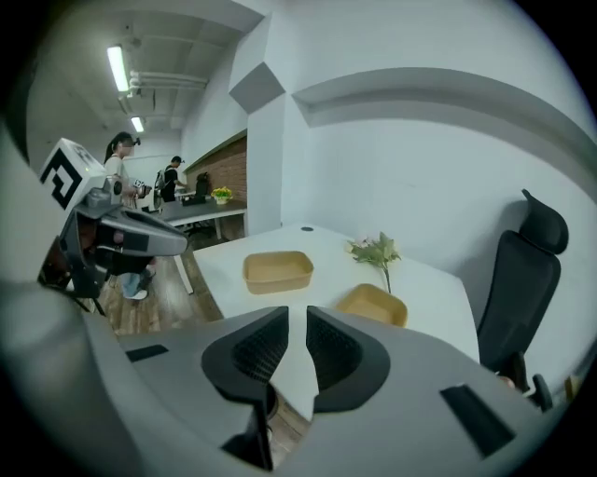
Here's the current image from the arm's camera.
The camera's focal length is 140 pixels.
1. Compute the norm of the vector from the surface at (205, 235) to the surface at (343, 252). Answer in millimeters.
2699 mm
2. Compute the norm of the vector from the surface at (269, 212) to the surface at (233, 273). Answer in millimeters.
569 mm
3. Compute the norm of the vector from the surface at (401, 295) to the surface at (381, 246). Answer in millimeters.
183 mm
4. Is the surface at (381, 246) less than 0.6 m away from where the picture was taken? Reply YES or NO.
YES
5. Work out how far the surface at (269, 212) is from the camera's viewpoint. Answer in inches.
34.2 in
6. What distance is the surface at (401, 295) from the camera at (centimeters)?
30.5 cm
